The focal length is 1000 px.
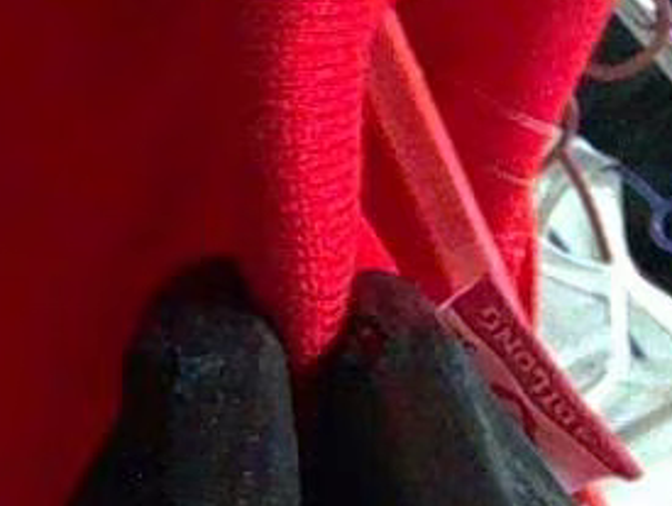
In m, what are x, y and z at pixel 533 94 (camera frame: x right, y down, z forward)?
(0.023, -0.019, 0.121)

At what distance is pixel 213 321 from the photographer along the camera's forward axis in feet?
0.241

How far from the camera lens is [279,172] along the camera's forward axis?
7.5 centimetres

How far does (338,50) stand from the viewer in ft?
0.245

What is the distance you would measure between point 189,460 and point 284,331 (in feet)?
0.055

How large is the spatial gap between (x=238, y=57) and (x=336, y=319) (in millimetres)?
22

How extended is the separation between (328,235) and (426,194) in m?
0.038

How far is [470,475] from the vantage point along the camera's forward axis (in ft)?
0.221

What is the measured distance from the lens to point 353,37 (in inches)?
2.96

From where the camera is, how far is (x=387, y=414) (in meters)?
0.072

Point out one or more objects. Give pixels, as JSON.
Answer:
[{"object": "collar label", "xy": [529, 387]}]

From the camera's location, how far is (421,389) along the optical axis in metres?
0.073

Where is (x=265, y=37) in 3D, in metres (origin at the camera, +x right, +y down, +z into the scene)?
(-0.005, -0.016, 0.073)

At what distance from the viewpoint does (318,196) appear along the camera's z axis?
7.7 centimetres
